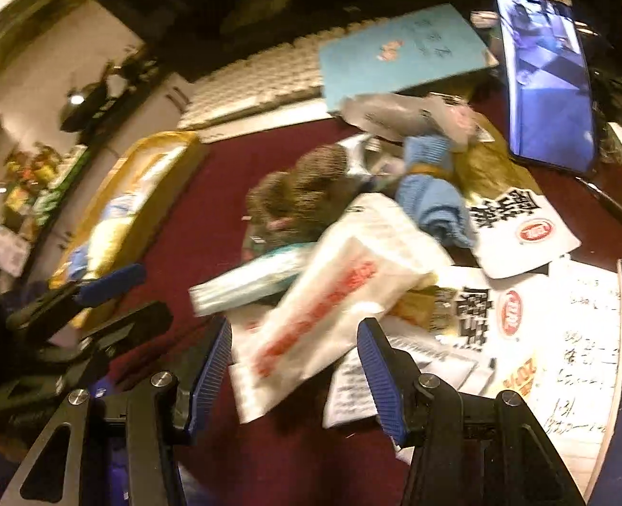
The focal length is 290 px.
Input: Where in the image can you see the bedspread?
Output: Not in the image
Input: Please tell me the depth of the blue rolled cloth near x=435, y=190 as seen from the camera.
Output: ~0.149 meters
